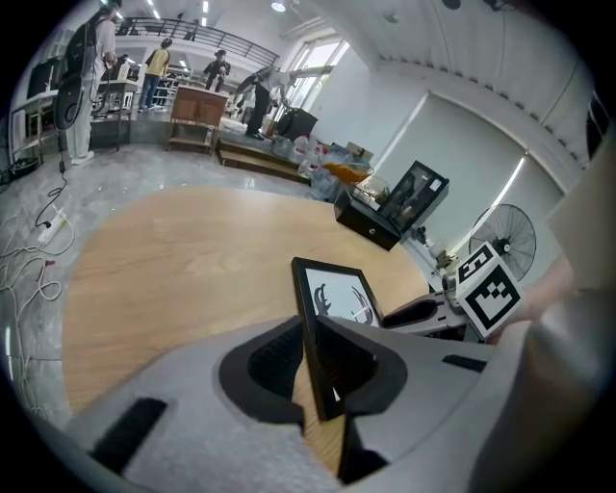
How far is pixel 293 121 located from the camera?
88.88 inches

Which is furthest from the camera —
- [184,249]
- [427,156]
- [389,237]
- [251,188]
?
[427,156]

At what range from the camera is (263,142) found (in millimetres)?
2187

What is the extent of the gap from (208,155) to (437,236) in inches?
130.91

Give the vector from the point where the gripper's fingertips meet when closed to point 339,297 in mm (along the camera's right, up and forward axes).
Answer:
(41, -26, 100)

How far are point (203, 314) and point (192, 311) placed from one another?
0.011m

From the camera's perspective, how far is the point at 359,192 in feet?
7.382

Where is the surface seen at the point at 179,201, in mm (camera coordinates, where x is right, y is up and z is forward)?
(-222, 75, 200)

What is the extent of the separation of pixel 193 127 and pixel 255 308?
92.77 inches

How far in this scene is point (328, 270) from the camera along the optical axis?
9.49 inches

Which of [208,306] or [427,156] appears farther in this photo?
[427,156]

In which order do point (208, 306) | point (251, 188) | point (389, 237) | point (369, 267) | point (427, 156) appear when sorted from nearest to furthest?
point (208, 306)
point (369, 267)
point (389, 237)
point (251, 188)
point (427, 156)

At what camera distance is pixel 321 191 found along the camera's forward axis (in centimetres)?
222.6

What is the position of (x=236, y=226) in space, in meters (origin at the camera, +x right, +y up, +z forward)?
(-0.118, 0.030, 0.229)

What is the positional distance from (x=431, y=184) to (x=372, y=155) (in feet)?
4.539

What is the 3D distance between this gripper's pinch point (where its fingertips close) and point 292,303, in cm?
7.8

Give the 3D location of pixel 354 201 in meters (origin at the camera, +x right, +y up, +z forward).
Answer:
(0.178, 0.161, 0.518)

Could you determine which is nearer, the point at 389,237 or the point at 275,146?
the point at 389,237

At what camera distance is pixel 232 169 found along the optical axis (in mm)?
1500

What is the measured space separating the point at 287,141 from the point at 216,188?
245.2 cm

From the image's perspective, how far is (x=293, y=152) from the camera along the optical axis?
2.289 meters

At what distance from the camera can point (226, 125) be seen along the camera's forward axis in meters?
2.256

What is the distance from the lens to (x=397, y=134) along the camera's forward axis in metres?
1.772

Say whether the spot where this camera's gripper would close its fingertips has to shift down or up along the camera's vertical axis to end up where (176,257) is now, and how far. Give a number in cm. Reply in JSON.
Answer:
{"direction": "up", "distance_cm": 3.8}

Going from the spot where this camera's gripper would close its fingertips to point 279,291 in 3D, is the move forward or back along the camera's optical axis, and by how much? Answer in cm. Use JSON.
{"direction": "forward", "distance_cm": 7.4}

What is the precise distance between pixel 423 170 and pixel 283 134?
2.582m

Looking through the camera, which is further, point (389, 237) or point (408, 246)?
point (408, 246)
